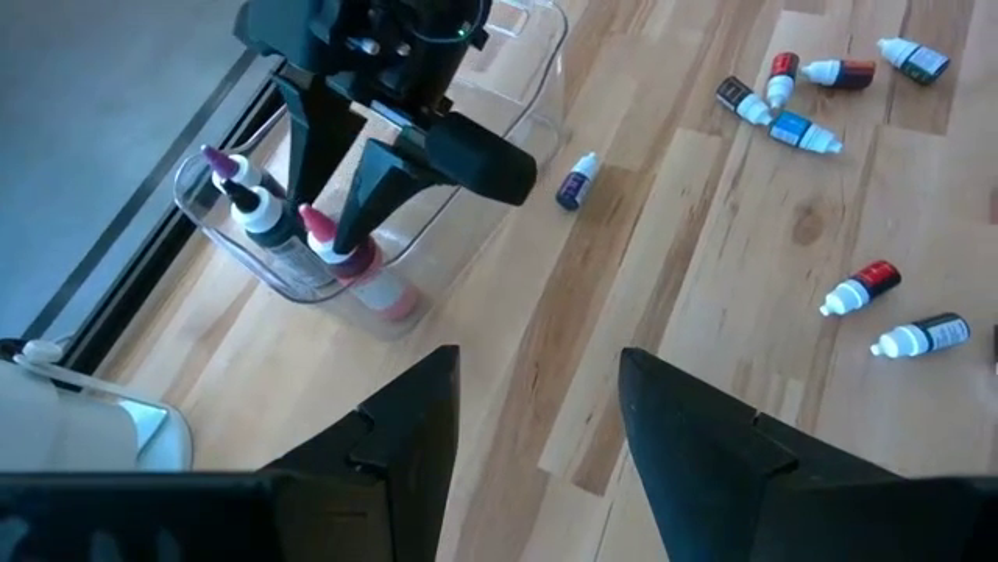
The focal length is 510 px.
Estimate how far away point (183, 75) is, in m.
1.97
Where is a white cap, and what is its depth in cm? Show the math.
Position in the image: (261, 219)
Endpoints: (242, 226), (271, 196)
Size in the image = sqrt((271 - 242)^2 + (226 - 196)^2) = 42 px
Physical size ≈ 2.7 cm
Distance from the camera = focal length * physical size / size in the image = 510 * 2.7 / 42 = 32.8 cm
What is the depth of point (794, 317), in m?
0.33
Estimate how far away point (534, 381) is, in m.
0.34
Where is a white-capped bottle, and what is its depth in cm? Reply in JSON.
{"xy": [937, 333], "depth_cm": 28.9}
